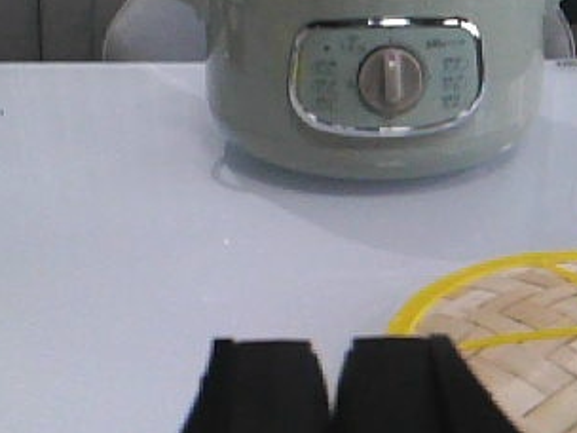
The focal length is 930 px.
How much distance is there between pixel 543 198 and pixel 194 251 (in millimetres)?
230

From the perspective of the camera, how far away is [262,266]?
0.540 meters

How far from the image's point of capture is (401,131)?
0.577m

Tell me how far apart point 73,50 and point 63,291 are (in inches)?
40.57

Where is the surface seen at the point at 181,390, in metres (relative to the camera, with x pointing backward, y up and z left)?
(-0.440, -0.080, 0.049)

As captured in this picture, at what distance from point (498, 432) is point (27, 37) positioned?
153.2 cm

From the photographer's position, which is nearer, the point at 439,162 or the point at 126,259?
the point at 126,259

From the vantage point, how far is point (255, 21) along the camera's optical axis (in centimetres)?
58.6

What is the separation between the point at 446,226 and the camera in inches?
22.68

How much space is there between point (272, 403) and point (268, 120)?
51.1 centimetres

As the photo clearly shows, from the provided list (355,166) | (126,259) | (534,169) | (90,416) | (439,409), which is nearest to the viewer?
(439,409)

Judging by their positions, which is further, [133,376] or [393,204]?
[393,204]

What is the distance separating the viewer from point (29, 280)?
53.5 centimetres

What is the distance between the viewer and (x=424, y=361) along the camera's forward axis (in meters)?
0.112

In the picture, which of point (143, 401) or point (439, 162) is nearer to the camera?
point (143, 401)

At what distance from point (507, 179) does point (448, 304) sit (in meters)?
0.209

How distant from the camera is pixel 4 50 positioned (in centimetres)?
153.6

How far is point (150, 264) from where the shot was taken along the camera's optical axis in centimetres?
54.6

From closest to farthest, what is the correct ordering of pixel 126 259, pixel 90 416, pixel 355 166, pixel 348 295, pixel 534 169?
pixel 90 416 < pixel 348 295 < pixel 126 259 < pixel 355 166 < pixel 534 169

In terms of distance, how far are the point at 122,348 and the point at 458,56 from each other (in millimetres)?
266

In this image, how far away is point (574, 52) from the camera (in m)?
0.950

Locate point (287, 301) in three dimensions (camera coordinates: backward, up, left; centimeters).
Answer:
(-50.6, -4.5, 0.0)

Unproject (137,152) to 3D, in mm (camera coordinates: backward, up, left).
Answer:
(-694, 47, 111)
